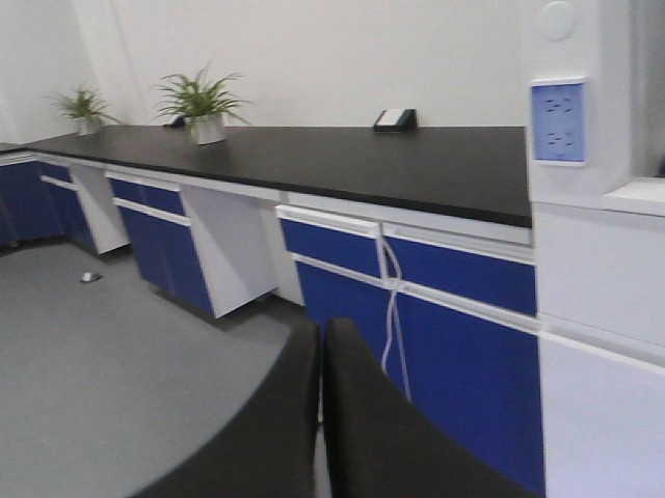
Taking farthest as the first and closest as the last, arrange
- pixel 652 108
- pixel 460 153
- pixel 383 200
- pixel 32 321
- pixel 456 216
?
1. pixel 32 321
2. pixel 460 153
3. pixel 383 200
4. pixel 456 216
5. pixel 652 108

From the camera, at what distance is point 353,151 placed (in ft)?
5.216

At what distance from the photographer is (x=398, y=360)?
1.223 metres

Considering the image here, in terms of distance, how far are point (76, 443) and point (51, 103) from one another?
112.26 inches

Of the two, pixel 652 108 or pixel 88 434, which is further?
pixel 88 434

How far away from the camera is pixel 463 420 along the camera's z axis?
44.16 inches

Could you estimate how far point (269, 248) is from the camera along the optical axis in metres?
2.244

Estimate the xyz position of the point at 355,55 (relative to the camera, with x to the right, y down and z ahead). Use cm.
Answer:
(13.1, -63.6, 189.8)

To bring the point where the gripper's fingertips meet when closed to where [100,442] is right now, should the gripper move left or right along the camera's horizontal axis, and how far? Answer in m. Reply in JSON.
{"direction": "left", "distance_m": 0.739}

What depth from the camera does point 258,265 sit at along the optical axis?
223.9 cm

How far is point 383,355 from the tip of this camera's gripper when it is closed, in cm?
118.7

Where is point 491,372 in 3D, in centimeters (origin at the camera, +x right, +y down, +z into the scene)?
(33.7, 28.8, 101.0)

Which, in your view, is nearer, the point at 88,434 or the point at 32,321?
the point at 88,434

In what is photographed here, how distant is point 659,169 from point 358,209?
0.592 m

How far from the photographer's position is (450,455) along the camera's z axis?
2.63 inches

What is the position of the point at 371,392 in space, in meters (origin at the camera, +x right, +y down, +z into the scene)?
(0.008, 0.027, 0.084)

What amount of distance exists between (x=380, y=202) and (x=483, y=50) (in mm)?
771

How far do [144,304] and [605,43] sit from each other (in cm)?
251.4

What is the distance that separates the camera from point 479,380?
41.09 inches

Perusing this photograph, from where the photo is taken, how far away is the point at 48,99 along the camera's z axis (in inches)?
147.46

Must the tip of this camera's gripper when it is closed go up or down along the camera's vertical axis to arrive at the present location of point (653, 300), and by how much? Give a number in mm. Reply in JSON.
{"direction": "down", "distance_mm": 64}

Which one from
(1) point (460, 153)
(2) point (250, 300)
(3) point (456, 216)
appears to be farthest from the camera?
(2) point (250, 300)

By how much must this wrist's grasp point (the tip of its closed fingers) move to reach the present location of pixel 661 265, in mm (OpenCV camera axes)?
(369, 11, 437)

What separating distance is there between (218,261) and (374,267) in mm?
1098

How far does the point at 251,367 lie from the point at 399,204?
3.850 ft

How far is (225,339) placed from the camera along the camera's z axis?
7.177ft

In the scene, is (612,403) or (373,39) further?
(373,39)
